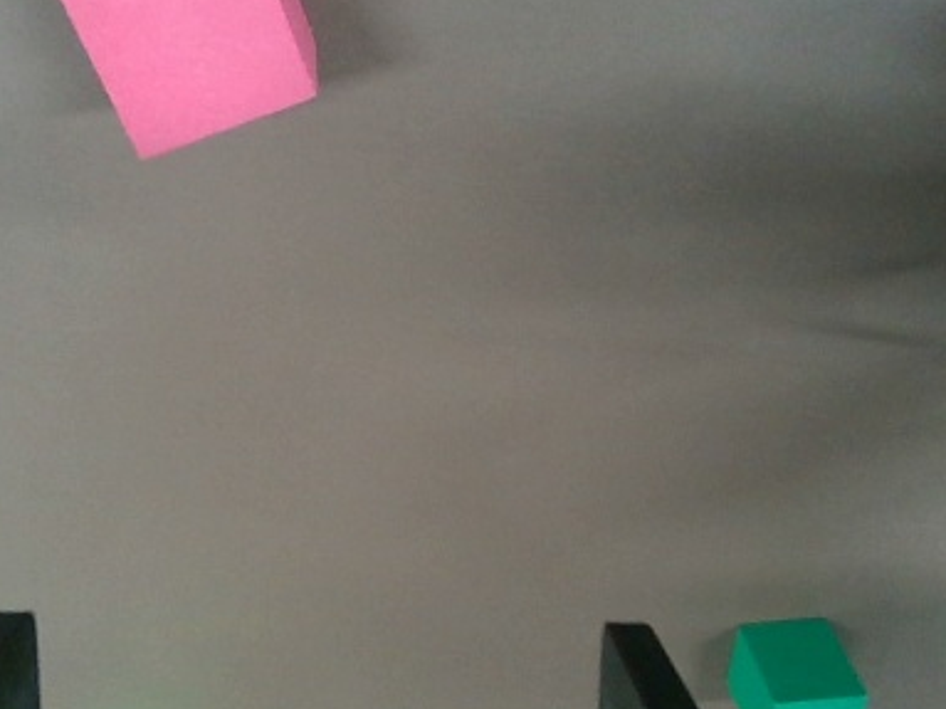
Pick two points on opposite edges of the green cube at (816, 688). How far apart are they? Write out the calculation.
True size: about 7.0 cm
Edge pixels: (729, 688), (865, 688)
Apparent size = 865 - 729 = 136 px
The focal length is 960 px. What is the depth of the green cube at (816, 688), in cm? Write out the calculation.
Distance = focal length * true size / apparent size = 960 * 7.0 / 136 = 49.4 cm
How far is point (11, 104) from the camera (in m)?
0.347
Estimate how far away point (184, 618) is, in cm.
49.1
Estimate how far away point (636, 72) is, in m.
0.354
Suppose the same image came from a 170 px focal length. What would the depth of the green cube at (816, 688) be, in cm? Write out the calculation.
Distance = focal length * true size / apparent size = 170 * 7.0 / 136 = 8.8 cm
